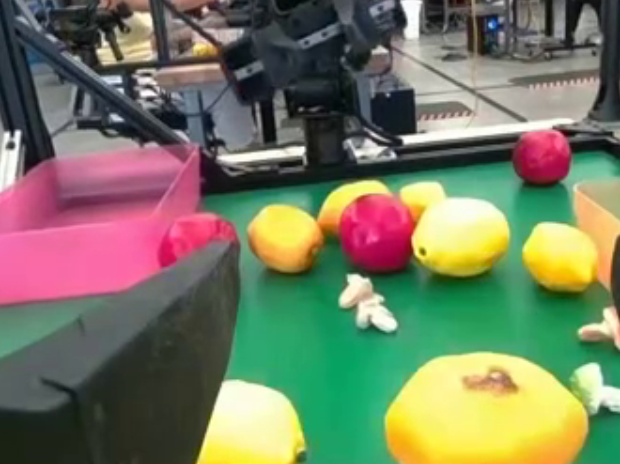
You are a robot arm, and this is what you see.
In a frame centered on the yellow-orange oval fruit located at (483,416) with image x pointing right, is the x coordinate of the red round fruit located at (376,218) positive or negative? -> negative
If a box is put right beside the yellow-orange oval fruit located at (483,416) on its right-hand side in the picture, is it horizontally closer to the red round fruit located at (376,218) than the yellow-orange oval fruit located at (483,416) is? -> no
